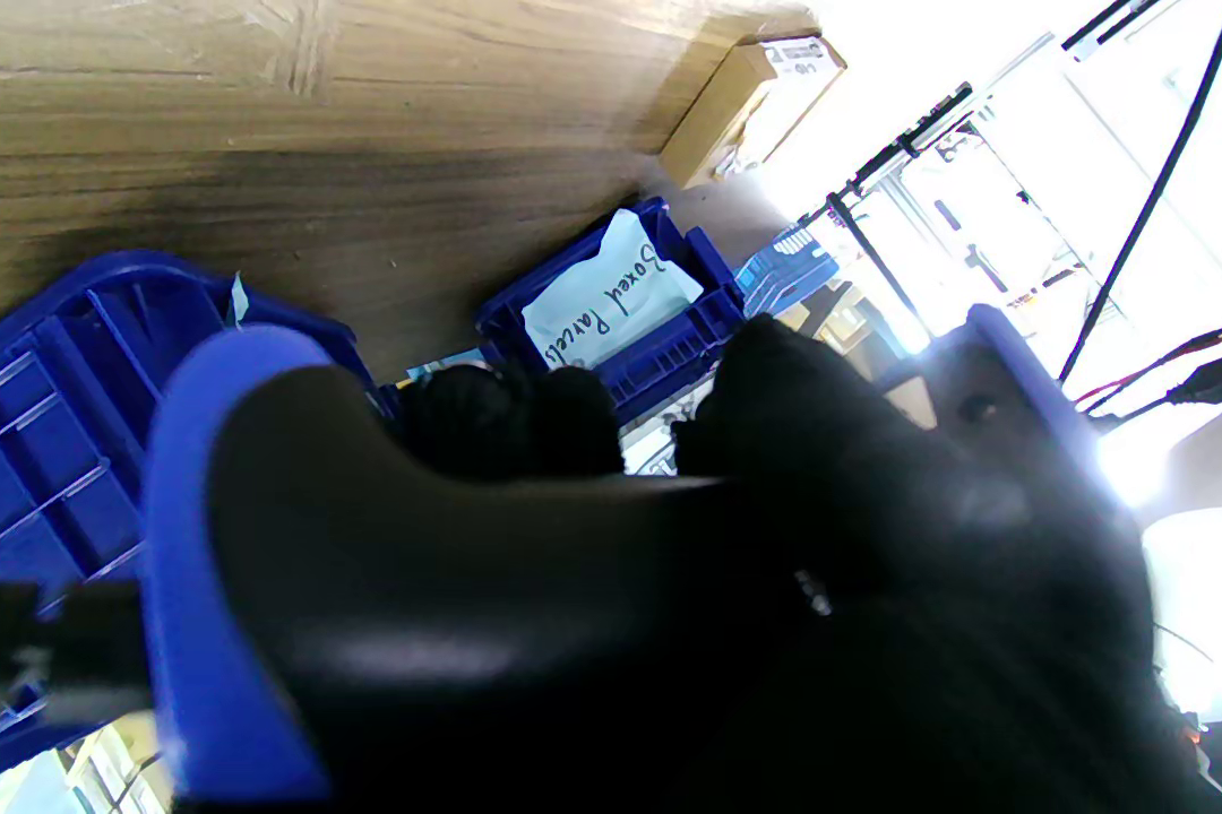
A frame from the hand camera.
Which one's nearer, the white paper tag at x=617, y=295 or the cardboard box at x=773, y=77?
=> the cardboard box
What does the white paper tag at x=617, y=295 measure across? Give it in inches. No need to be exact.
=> 3 in
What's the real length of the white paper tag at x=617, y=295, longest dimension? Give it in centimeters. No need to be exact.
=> 13 cm
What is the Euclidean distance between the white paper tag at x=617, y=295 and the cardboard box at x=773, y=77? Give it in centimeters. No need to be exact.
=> 19 cm
